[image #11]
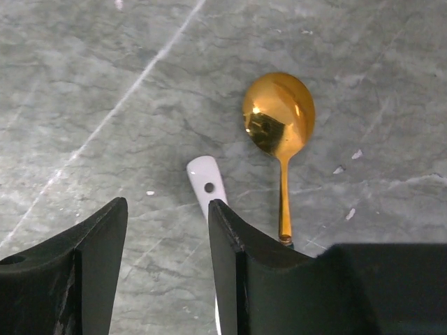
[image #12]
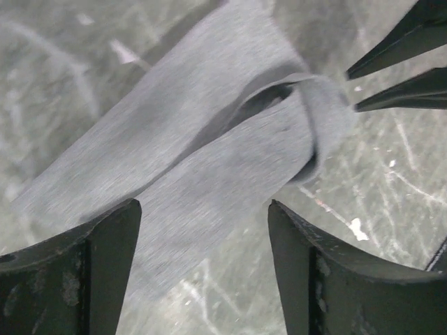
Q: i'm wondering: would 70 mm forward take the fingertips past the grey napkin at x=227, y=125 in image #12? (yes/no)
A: no
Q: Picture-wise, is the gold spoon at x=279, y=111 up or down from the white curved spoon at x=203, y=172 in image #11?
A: up
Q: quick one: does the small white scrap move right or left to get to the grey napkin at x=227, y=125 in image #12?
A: left
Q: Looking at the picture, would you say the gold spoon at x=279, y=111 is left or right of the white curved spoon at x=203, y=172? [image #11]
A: right
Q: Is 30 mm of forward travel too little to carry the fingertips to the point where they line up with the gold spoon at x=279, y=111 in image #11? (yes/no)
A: yes
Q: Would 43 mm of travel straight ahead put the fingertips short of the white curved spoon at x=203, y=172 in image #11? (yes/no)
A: no
